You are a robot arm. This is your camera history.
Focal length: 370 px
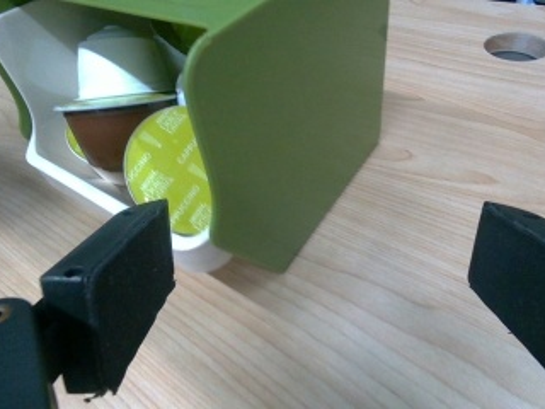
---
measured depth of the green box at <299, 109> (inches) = 5.9
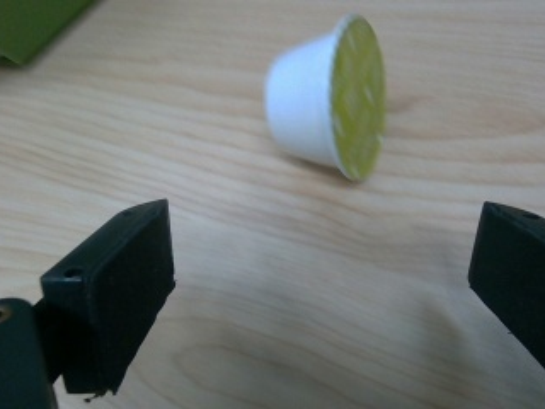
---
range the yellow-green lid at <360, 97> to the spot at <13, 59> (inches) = 7.3
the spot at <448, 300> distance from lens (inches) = 4.3
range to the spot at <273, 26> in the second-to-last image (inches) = 4.6
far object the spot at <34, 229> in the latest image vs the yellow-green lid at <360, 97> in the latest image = spot at <34, 229> in the latest image
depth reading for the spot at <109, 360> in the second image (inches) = 2.6
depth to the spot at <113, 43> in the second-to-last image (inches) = 7.0
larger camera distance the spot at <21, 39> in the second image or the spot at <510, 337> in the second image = spot at <21, 39> in the second image
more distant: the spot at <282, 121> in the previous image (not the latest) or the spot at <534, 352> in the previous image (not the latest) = spot at <282, 121> in the previous image (not the latest)
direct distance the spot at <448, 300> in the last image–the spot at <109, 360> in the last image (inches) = 3.7
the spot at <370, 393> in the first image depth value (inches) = 6.0
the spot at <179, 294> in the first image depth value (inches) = 7.8
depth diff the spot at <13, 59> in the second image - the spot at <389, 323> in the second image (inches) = 3.4
